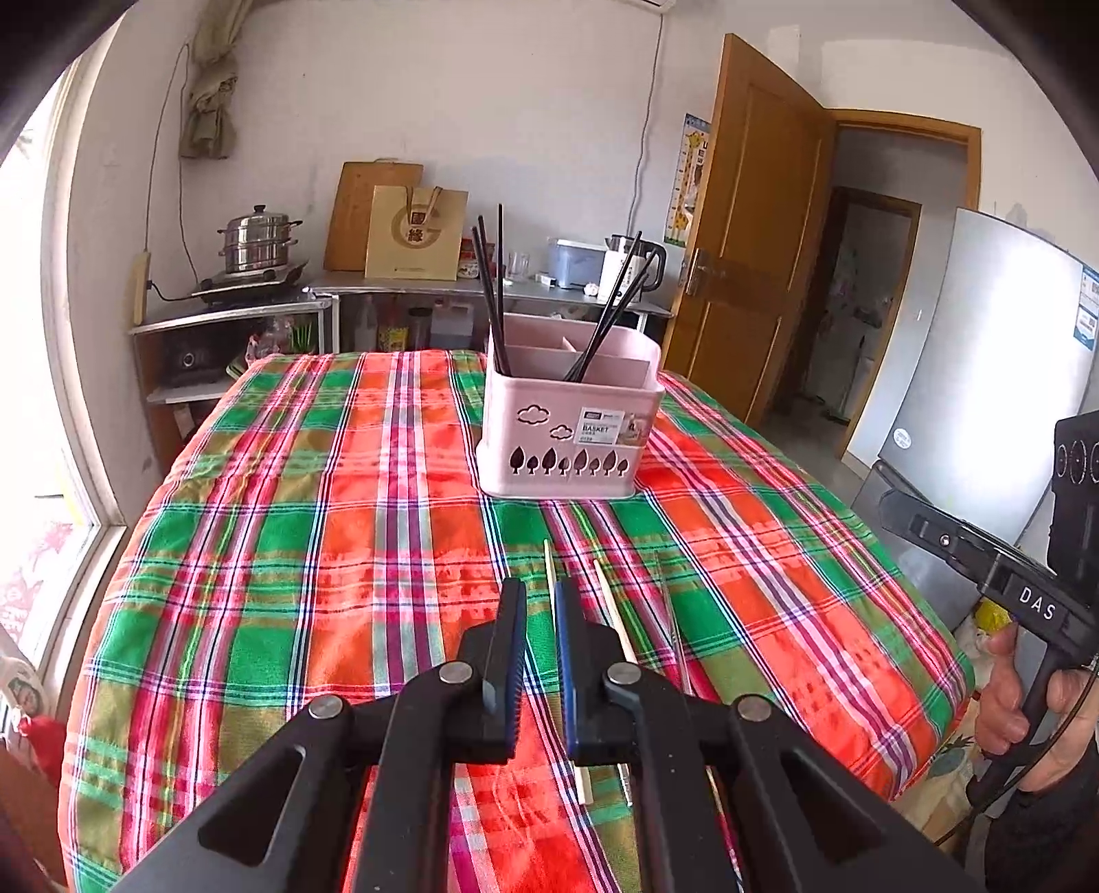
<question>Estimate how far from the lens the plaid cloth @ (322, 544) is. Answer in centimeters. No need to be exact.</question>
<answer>28cm</answer>
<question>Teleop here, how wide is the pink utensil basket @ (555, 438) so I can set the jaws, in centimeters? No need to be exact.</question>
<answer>14cm</answer>
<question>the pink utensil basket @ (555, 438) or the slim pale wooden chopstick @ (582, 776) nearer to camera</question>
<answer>The slim pale wooden chopstick</answer>
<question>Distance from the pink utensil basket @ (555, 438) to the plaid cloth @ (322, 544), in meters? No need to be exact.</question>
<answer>0.20m</answer>
